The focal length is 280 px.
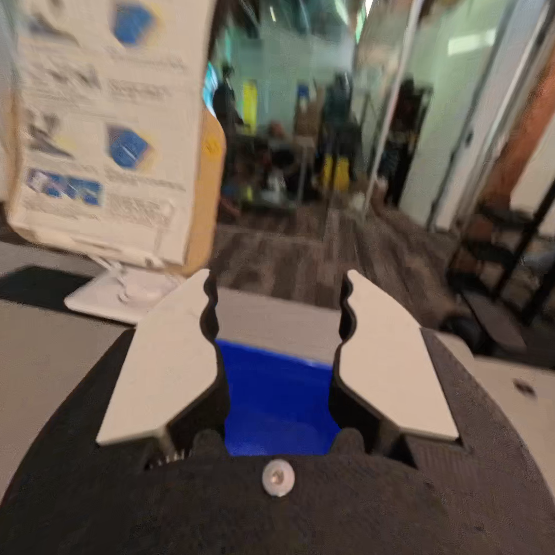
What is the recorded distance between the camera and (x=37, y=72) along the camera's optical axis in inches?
15.72

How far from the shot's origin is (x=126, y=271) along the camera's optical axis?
1.983ft

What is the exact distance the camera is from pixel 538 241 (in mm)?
3781

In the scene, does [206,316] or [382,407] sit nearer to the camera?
[382,407]

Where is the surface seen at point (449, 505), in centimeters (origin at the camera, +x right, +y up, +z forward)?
(2.9, -3.9, 4.5)

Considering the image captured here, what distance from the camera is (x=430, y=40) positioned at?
364.6cm

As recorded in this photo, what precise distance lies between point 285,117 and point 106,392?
15.761ft

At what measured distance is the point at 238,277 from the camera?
6.760ft

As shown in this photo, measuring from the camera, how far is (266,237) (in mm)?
2789

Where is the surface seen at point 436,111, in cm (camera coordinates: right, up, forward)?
(220.2, 228.4, 383.4)

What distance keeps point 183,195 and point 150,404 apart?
375 millimetres

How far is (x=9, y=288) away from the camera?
1.735ft

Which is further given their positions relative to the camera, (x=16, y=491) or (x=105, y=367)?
(x=105, y=367)

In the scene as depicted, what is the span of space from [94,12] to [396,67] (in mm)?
3869

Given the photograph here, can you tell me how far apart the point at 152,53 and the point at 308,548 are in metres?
0.489

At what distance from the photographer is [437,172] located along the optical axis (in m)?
3.698

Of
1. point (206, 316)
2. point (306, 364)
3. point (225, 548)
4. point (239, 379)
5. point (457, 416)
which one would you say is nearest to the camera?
point (225, 548)

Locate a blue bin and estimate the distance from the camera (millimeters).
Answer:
(273, 397), 350 millimeters
